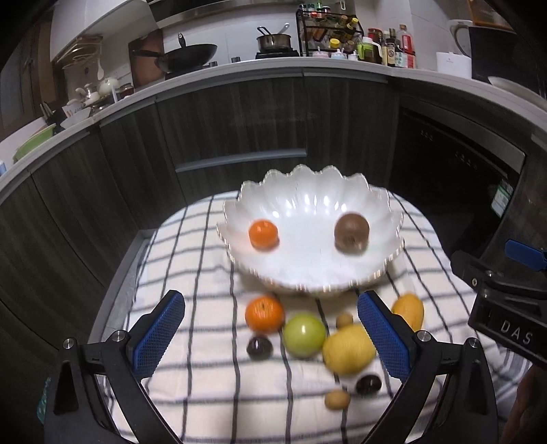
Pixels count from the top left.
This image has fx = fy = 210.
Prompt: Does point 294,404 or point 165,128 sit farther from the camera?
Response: point 165,128

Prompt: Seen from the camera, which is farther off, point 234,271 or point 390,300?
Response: point 234,271

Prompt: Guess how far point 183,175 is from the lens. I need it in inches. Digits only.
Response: 35.1

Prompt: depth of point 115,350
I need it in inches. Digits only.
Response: 2.0

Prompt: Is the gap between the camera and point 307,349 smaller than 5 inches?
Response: No.

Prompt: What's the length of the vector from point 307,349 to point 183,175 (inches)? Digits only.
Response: 35.9

